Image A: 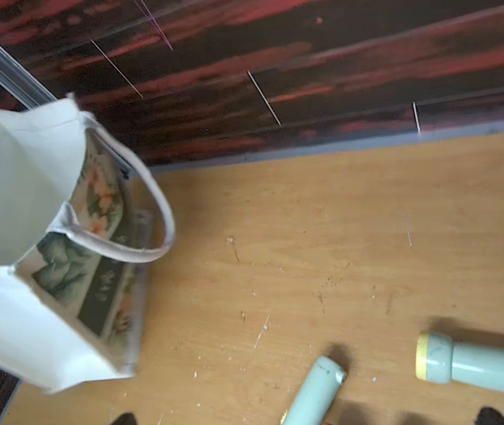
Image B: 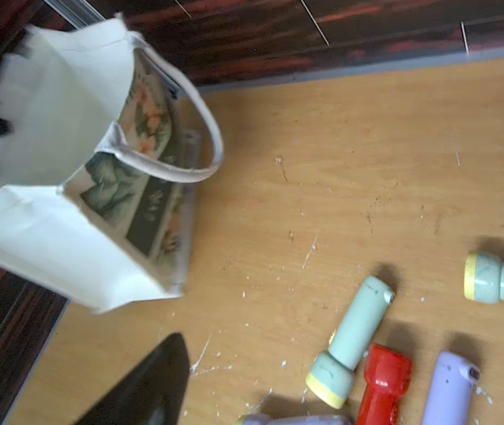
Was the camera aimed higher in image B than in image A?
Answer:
No.
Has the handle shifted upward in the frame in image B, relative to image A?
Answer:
Yes.
